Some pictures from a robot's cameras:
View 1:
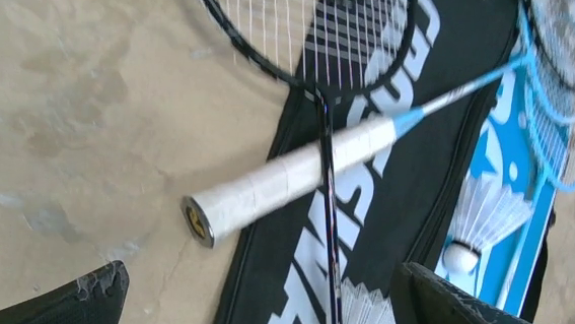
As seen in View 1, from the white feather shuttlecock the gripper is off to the left.
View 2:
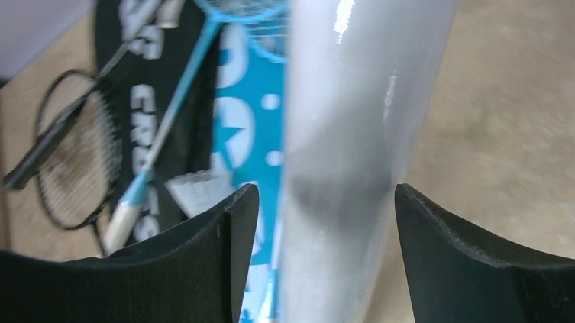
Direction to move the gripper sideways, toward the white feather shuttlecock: left.
